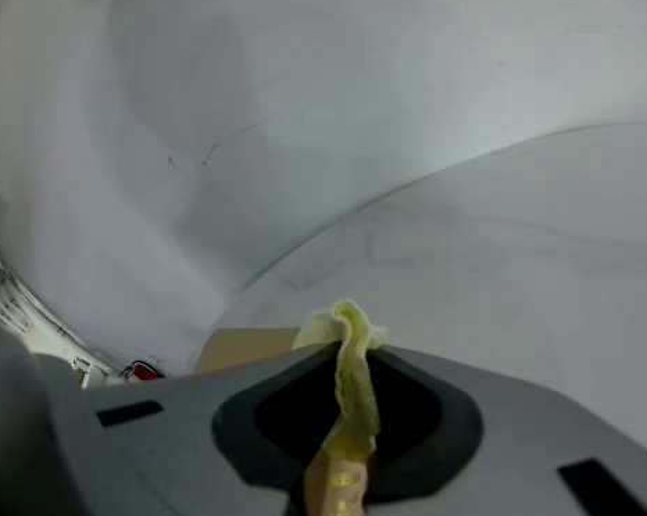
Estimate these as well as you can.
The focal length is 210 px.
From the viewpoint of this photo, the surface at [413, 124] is 0.229 meters away.
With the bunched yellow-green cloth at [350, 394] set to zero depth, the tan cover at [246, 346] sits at 0.076 meters.
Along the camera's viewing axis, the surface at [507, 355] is 0.100 meters out.
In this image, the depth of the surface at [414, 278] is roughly 0.181 meters.
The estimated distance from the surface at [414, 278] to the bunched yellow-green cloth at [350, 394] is 0.122 meters.
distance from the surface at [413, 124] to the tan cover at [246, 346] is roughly 0.317 meters
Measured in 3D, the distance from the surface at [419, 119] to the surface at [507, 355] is 0.281 meters.
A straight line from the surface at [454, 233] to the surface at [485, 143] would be 0.183 meters long.
